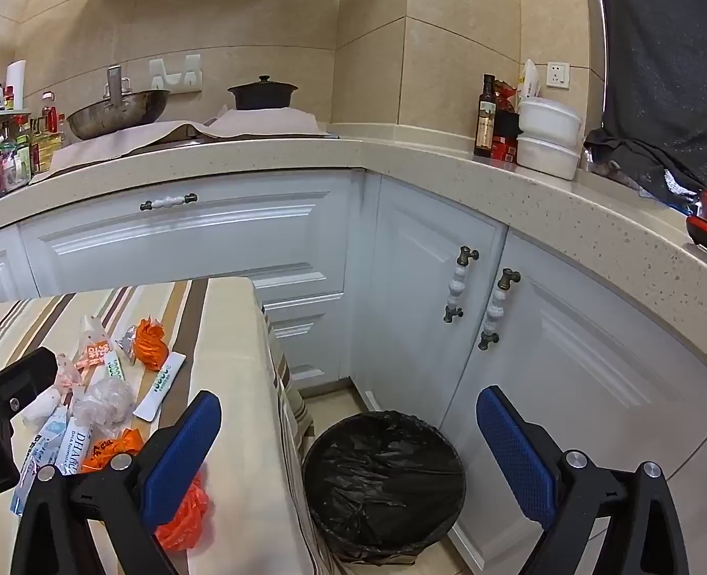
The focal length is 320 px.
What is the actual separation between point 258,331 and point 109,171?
1.430ft

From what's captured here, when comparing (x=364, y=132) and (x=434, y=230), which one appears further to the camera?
(x=364, y=132)

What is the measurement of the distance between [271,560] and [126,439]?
148 mm

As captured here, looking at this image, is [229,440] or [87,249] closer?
[229,440]

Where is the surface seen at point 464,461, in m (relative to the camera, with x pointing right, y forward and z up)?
(0.199, 0.476, -0.305)

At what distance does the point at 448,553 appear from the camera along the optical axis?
54.3cm

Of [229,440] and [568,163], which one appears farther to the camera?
[568,163]

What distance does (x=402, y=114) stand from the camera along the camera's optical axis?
0.70 meters

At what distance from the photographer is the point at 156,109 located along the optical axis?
626mm

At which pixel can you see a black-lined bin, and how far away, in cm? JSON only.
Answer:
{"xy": [385, 480], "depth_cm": 48.9}

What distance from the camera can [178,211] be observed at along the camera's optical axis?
1.801 ft

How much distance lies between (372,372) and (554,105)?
82.9 cm

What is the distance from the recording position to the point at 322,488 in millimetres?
456

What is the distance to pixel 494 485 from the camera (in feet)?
1.32

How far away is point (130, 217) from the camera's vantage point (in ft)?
1.66

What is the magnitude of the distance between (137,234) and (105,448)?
1.617ft

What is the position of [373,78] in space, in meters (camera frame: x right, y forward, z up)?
(0.060, 0.771, 0.605)

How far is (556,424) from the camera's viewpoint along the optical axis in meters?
0.30
